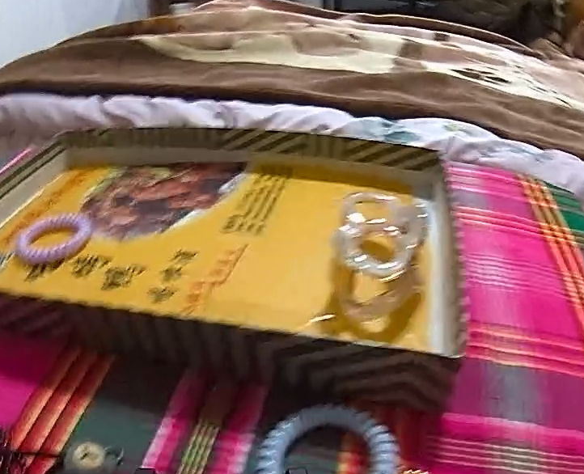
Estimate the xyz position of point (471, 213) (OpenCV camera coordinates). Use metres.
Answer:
(0.136, -0.023, 0.364)

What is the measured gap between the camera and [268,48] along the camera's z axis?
104.7 centimetres

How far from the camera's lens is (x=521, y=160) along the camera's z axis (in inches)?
24.48

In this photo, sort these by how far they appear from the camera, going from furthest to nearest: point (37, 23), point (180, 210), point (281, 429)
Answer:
point (37, 23), point (180, 210), point (281, 429)

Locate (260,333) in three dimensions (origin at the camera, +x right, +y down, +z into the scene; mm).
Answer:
(-12, 38, 192)

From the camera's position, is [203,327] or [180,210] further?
[180,210]

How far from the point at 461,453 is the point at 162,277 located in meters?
0.181

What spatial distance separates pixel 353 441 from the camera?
0.613 ft

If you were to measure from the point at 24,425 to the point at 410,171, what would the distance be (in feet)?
1.036

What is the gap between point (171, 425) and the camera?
0.190m

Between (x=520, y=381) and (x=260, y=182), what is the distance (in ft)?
0.776

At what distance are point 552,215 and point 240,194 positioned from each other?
252mm

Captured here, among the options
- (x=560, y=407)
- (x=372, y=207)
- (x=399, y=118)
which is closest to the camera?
(x=560, y=407)

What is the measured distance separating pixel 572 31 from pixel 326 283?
2.615 metres

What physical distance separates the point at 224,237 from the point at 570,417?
222 millimetres

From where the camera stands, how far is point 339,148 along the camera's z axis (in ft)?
1.274

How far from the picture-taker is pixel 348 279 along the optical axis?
0.886ft

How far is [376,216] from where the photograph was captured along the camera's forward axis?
276 mm

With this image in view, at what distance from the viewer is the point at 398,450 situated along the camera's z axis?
0.602 ft

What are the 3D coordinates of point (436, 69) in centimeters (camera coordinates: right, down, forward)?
(33.8, -40.2, 108.5)

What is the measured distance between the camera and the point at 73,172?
0.417m

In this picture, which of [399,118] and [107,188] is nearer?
[107,188]

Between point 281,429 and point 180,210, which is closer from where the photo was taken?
point 281,429
